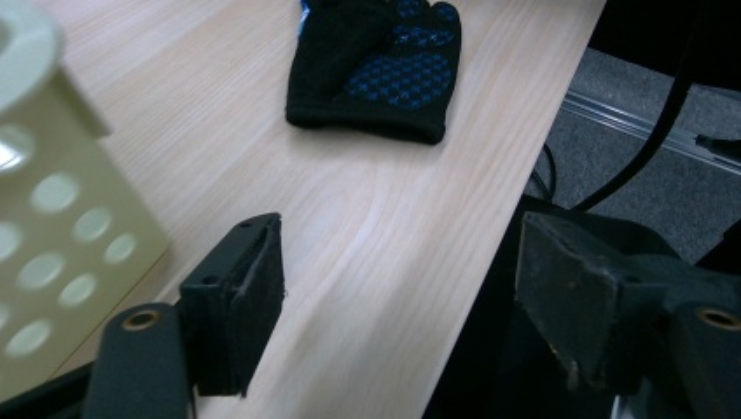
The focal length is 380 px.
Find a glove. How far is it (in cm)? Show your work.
Position in the image: (374, 68)
Edge pixels: (296, 54), (455, 75)
Apparent size = √((455 - 296)² + (75 - 54)²) = 160 px
Actual size ≈ 7.6 cm
Depth = focal length · actual size / apparent size = 380 · 7.6 / 160 = 18.1 cm
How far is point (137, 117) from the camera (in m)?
0.17
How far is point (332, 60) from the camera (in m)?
0.18
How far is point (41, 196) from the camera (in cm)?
8.3
